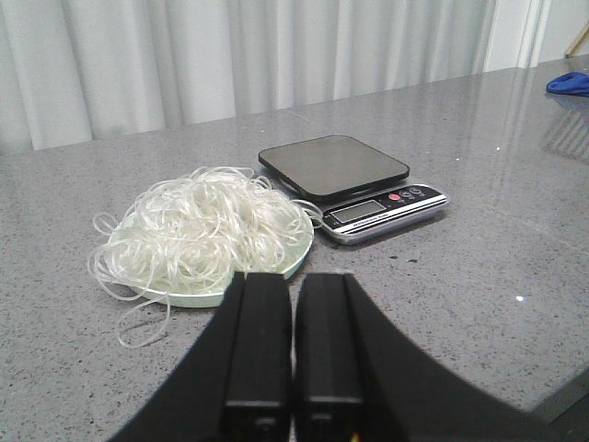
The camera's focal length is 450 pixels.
How far is the spot at pixel (342, 220) to the spot at pixel (248, 36)? (in centimetres) Round it. -> 50 centimetres
Tell me the distance between the camera and the spot at pixel (342, 220). (in centimetres) Round it. -> 43 centimetres
Which is closer to the camera if you compare the spot at pixel (238, 27) and the spot at pixel (310, 102)? -> the spot at pixel (238, 27)
Who is nearer to the camera, the spot at pixel (404, 71) or the spot at pixel (248, 36)? -> the spot at pixel (248, 36)
Which is closest to the camera between the spot at pixel (219, 95) and the spot at pixel (470, 168)? -> the spot at pixel (470, 168)
What's the 3D distance the spot at pixel (238, 27) to the spot at pixel (219, 95)? (in centimetres) Round it. -> 12 centimetres
